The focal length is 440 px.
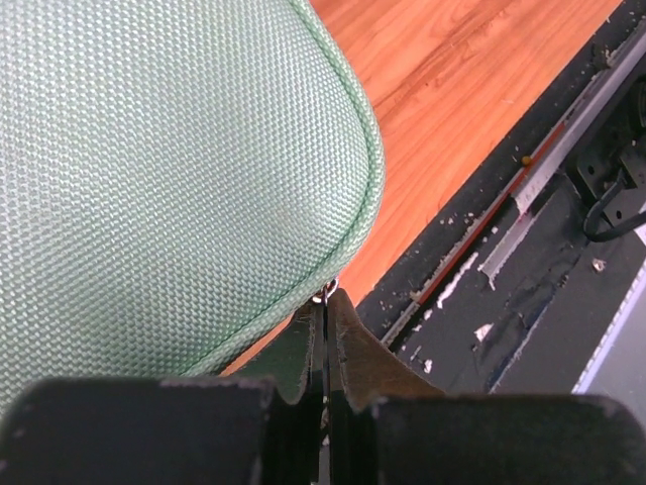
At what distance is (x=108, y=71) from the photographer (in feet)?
0.400

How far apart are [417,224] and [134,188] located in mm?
155

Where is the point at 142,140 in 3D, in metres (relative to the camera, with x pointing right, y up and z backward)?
(-0.051, 0.029, -0.125)

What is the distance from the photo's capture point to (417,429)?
0.032m

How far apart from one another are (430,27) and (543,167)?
0.386 feet

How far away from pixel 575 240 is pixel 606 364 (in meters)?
0.088

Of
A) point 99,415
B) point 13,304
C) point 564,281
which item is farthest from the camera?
point 564,281

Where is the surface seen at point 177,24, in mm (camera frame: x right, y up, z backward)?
(-42, 63, -126)

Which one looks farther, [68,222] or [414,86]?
[414,86]

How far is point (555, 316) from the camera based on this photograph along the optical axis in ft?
0.900

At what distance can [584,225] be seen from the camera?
0.949 feet

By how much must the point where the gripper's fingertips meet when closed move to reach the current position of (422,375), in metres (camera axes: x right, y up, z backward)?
(0.053, -0.053, -0.085)

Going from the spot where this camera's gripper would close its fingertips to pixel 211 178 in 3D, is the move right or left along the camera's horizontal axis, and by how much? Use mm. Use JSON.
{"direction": "left", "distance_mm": 34}

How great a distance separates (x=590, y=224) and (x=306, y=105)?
244 mm

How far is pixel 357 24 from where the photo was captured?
0.766 feet

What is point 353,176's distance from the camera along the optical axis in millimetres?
134

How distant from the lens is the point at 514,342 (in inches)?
10.29

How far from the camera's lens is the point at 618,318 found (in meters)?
0.300

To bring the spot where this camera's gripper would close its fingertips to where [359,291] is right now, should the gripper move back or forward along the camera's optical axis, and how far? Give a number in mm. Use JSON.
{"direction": "forward", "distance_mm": 72}

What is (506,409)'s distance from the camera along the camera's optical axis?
3.3 cm

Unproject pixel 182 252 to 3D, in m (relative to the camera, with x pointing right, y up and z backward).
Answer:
(-0.041, -0.003, -0.126)

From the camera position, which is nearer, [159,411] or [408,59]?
[159,411]

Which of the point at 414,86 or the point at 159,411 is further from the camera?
the point at 414,86

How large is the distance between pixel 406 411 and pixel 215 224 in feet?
0.345

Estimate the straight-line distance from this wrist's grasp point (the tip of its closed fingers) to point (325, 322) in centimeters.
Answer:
3.9

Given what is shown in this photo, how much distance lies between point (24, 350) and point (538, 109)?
332mm

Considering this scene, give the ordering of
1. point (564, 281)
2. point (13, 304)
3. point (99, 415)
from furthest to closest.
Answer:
point (564, 281)
point (13, 304)
point (99, 415)
